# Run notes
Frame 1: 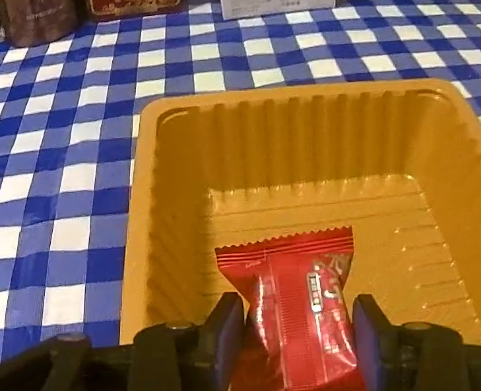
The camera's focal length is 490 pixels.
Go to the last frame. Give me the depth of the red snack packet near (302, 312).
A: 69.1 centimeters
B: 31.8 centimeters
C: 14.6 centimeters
C
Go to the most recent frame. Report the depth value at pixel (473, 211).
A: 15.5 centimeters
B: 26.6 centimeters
B
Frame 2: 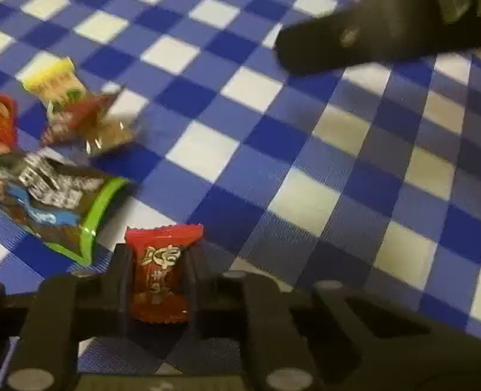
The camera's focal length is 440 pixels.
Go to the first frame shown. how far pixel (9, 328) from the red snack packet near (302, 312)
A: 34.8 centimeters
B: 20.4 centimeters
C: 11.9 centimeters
B
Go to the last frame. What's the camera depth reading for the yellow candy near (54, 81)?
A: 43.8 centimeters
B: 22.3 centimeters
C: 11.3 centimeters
B
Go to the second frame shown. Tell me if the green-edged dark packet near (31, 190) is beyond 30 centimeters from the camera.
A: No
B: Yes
A
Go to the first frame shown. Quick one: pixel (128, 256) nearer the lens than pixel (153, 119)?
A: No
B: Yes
B
